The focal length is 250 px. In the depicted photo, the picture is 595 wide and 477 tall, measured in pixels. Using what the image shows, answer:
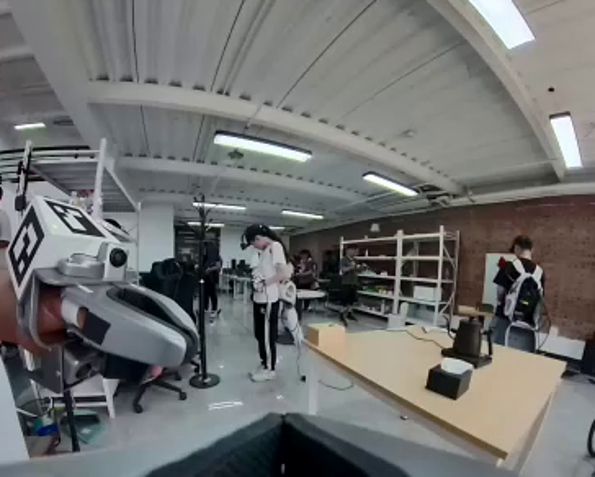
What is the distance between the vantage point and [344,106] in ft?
8.64

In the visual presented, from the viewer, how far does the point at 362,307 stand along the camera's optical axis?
18.678 ft

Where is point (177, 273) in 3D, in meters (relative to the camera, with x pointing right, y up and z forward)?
(-0.928, -0.247, 1.764)

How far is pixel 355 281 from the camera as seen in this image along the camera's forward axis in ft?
18.75

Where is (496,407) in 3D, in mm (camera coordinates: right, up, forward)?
(604, -463, 504)

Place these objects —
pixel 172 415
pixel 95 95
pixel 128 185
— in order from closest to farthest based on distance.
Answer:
1. pixel 172 415
2. pixel 95 95
3. pixel 128 185

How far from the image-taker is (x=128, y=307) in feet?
0.48

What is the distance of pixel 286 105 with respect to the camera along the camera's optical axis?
8.716ft

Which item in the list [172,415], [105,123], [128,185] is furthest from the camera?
[128,185]

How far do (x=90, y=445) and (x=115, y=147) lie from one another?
3.72 m

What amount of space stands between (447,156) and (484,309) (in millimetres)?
2243

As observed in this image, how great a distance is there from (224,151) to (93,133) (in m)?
1.85

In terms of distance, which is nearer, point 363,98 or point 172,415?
point 172,415

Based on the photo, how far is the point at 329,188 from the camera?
527.4cm

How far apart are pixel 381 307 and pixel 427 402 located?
5050 millimetres

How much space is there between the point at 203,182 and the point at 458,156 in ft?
15.08

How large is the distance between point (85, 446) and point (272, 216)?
18.502 ft

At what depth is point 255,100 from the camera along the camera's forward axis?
2551 mm

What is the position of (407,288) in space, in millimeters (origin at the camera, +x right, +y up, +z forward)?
(2380, -1003, 4977)

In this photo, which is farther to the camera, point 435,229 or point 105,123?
point 435,229

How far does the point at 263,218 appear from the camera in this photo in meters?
6.08

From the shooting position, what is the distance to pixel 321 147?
3632 mm

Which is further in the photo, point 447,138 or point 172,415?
point 447,138
